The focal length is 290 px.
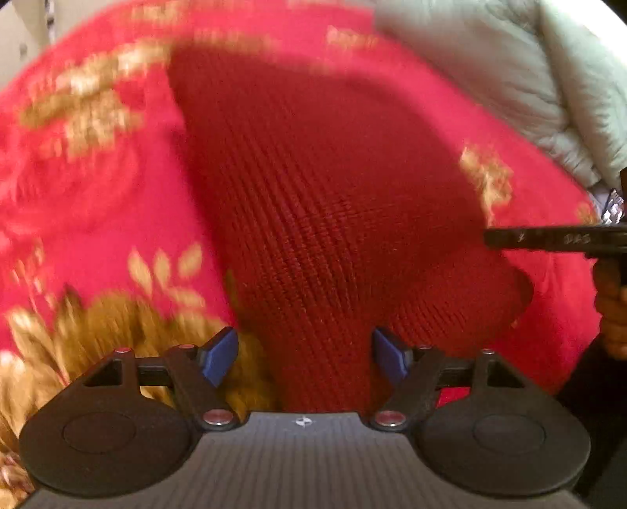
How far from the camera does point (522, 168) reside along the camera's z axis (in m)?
0.44

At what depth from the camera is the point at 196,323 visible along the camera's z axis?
17.3 centimetres

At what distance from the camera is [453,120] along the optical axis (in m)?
0.45

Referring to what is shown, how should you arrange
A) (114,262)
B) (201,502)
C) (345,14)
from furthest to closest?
(345,14) → (114,262) → (201,502)

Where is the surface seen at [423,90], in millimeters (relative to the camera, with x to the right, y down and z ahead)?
(246, -362, 500)

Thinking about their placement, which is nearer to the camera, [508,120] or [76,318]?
[76,318]

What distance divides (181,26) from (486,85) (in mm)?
801

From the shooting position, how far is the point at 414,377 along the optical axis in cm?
7.9

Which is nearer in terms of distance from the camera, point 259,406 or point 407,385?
point 407,385

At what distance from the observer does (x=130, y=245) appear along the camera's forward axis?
0.620ft

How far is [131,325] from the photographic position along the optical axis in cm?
16.2

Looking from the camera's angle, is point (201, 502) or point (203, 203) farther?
point (203, 203)

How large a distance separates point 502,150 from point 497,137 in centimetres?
6.2

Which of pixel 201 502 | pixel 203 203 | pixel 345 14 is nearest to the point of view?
pixel 201 502

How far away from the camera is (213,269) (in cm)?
19.5

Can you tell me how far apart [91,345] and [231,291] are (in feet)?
0.35

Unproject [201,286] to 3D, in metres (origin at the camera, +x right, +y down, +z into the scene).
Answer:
(-0.070, 0.016, 0.187)

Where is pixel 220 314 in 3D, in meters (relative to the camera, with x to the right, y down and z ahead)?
(-0.055, 0.033, 0.180)

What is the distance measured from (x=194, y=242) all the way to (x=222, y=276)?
0.04m

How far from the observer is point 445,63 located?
0.63 meters

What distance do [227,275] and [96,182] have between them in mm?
160

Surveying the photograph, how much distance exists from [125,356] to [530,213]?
1.654 ft

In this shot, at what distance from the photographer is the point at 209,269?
194mm
